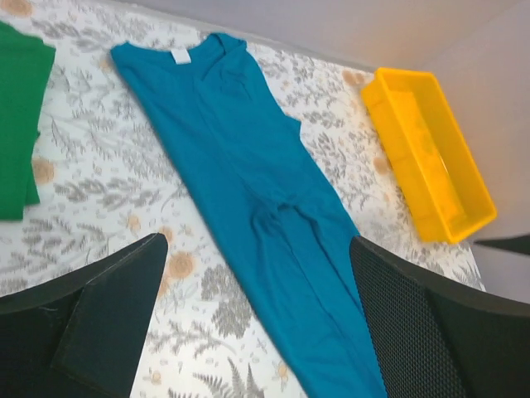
the small white label distance along gripper axis: 370 mm
sideways offset of the small white label from fingertips: left 111 mm
